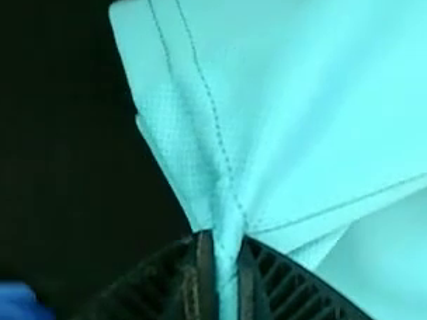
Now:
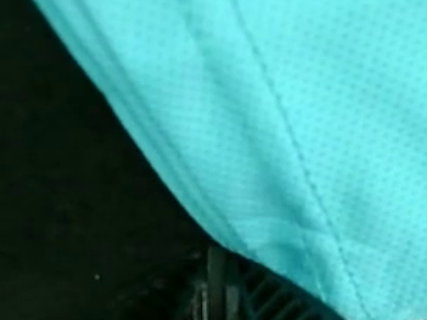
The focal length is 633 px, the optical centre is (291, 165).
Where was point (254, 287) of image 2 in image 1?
on the gripper
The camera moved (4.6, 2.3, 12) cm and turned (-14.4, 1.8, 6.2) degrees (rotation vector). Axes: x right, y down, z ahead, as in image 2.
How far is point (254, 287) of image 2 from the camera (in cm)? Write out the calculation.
Same point in image 1: it moves with the camera, so can't triangulate
Depth ≈ 12.0 cm
